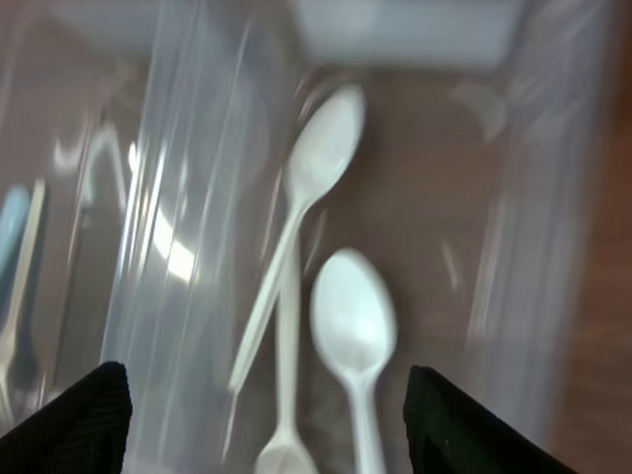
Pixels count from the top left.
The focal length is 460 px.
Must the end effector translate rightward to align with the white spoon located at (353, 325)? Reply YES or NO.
YES
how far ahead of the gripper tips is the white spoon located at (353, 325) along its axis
112 millimetres
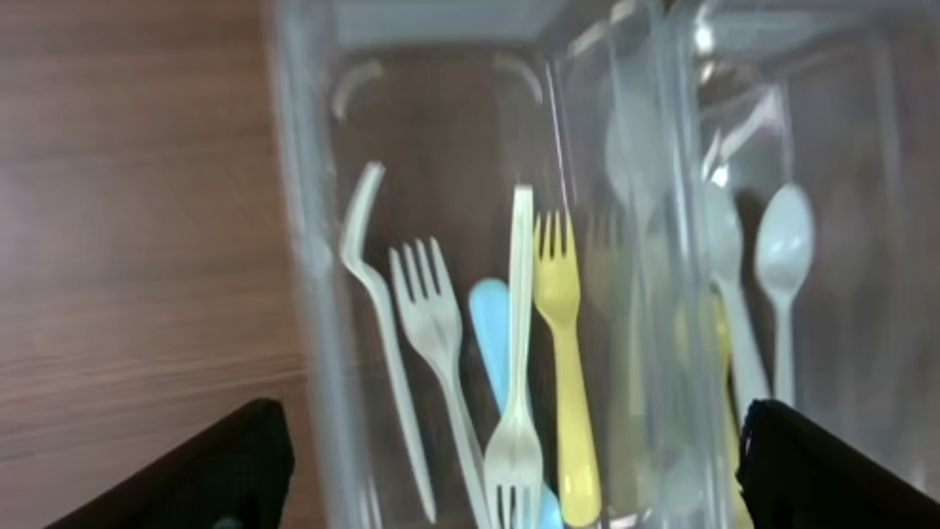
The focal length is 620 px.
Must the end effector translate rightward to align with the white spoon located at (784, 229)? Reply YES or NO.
YES
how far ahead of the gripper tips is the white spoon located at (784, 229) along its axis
229 millimetres
